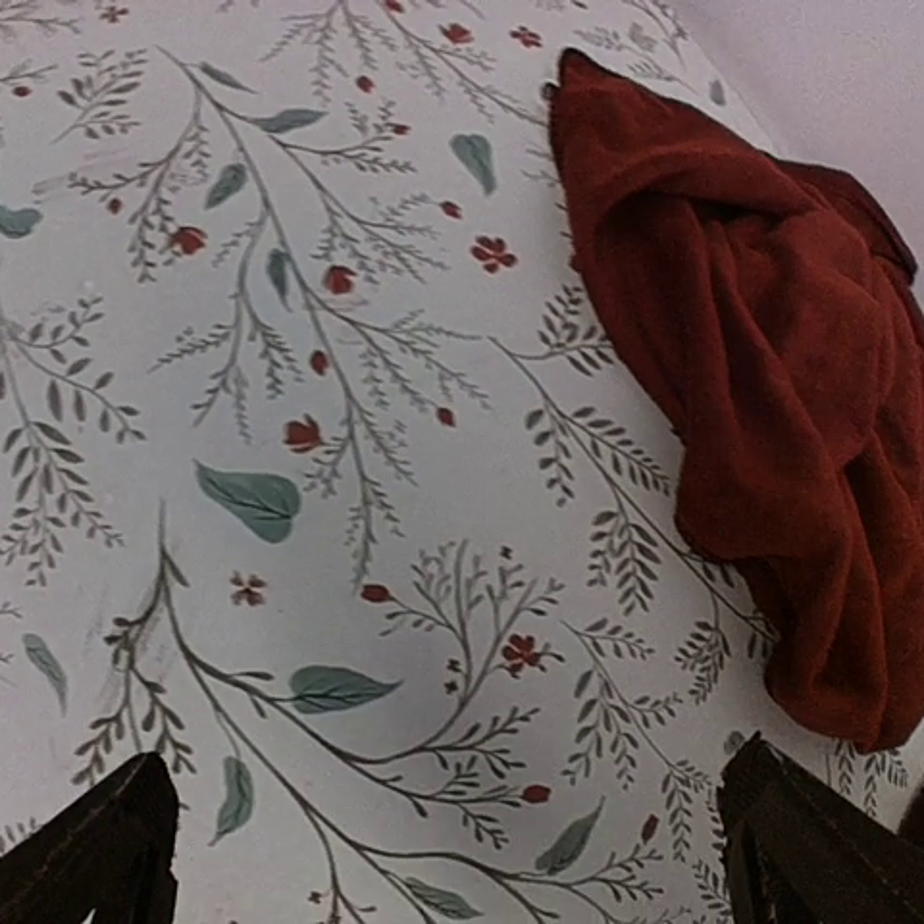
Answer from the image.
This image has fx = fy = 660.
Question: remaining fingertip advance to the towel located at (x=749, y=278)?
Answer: Something like 7.4 inches.

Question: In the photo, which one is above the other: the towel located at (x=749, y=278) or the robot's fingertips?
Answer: In the photo, the towel located at (x=749, y=278) is above the robot's fingertips.

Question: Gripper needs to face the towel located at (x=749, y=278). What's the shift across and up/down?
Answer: Approximately 4.9 inches to the right and 2.0 inches up.

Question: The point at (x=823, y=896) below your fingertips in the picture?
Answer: Yes.

